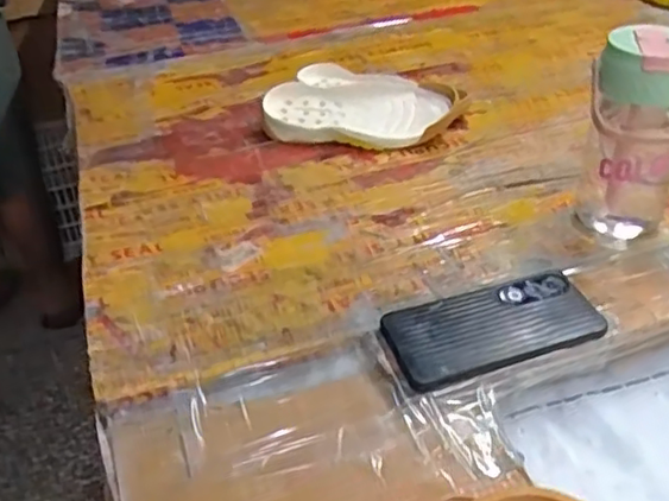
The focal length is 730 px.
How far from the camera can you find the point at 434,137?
33.71 inches

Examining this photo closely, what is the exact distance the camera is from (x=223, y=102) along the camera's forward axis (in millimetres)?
1002

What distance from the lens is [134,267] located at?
698 mm

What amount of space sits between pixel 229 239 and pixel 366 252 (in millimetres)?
137

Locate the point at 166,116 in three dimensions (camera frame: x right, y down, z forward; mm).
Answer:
(-221, -177, 968)

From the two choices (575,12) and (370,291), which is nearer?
(370,291)

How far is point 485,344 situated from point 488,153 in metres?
0.34

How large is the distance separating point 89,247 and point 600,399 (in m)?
0.50

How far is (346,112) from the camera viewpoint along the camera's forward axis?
89.1cm

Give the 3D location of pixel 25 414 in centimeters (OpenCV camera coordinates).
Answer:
(-62.6, 33.3, 150.6)

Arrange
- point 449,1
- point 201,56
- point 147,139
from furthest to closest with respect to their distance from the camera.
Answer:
1. point 449,1
2. point 201,56
3. point 147,139

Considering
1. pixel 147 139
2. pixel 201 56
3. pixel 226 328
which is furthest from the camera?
pixel 201 56

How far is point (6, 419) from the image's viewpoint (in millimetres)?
1517

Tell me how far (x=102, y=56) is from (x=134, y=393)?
716 mm

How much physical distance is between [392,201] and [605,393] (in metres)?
0.29

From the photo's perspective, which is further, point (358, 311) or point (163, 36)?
point (163, 36)

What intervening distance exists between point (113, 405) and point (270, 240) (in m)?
0.23

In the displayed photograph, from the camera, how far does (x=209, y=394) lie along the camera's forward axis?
1.863ft

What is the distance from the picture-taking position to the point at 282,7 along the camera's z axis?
132.6 cm

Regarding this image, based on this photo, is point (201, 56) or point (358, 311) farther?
point (201, 56)

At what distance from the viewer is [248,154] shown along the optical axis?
866mm

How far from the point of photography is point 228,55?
1.11m

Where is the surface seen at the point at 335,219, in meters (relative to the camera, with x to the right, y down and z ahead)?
(0.001, -0.032, 0.745)
